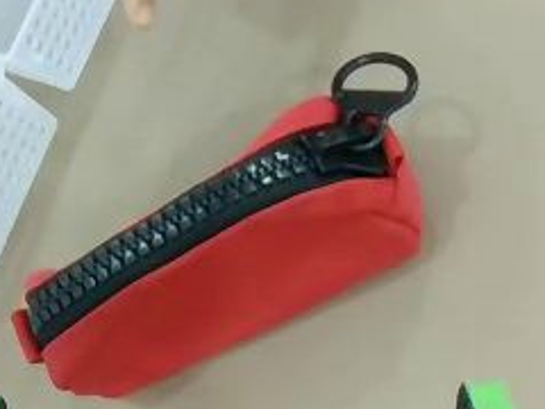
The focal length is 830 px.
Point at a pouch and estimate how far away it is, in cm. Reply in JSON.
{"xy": [235, 241], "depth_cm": 36.1}
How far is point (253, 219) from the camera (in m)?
0.35
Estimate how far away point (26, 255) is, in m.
0.53
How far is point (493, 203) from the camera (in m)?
0.40
